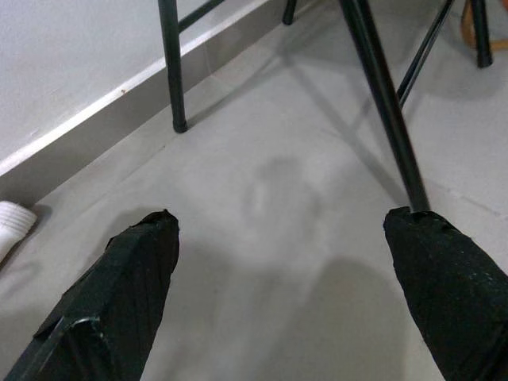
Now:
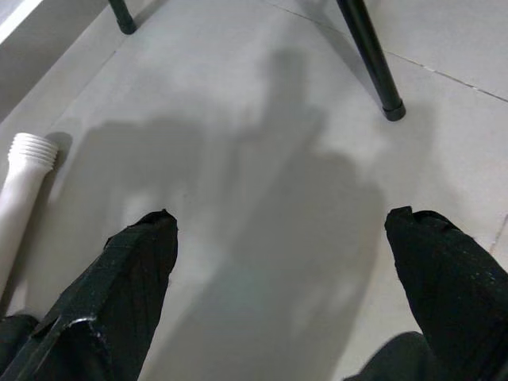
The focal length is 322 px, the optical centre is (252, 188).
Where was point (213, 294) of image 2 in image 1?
out of view
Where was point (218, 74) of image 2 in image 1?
[258, 176]
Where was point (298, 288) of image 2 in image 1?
out of view
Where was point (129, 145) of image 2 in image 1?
hidden
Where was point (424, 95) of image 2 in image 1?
[453, 217]
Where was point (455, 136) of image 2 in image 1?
hidden
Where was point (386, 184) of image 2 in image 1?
hidden
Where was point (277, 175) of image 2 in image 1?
[310, 280]
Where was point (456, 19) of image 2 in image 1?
[476, 154]
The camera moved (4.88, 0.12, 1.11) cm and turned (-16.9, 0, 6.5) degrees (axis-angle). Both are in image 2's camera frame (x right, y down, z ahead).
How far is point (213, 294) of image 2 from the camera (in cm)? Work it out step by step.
Match in image 1: out of view, so can't triangulate
Estimated depth ≈ 39.0 cm
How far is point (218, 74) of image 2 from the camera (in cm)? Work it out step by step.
Match in image 1: (258, 176)
Lens distortion: small
With the camera's turn undone = (258, 176) rotated by (16.9, 0, -6.5) degrees = (251, 76)
Shift in x = 251 − 218 = 33 px
Pixels from centre = 251 − 252 = -1 px
Depth = (focal length × move right − pixels from centre × move ahead) ÷ shift = (322 × 4.88 − (-1) × 1.11) ÷ 33 = (1571.36 − (-1.11)) ÷ 33 = 1572.47 ÷ 33 = 47.7 cm
